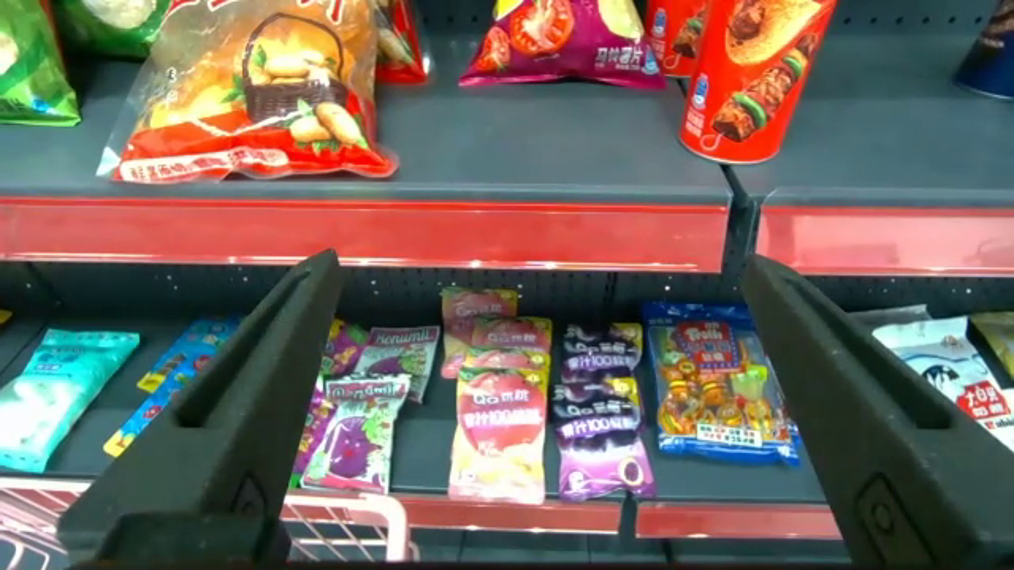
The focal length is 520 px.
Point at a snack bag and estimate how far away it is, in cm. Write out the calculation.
Pixel: (555, 38)
Endpoints: (482, 42), (647, 44)
Size in the image = √((647 - 482)² + (44 - 42)²) = 165 px
Real size ≈ 13.0 cm
Depth = focal length × real size / size in the image = 520 × 13.0 / 165 = 41.0 cm
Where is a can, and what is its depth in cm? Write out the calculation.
Pixel: (762, 32)
Endpoints: (698, 59), (802, 88)
Size in the image = √((802 - 698)² + (88 - 59)²) = 108 px
Real size ≈ 6.2 cm
Depth = focal length × real size / size in the image = 520 × 6.2 / 108 = 29.9 cm
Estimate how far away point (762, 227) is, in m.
0.301
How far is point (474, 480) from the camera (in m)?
0.601
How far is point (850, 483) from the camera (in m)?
0.088
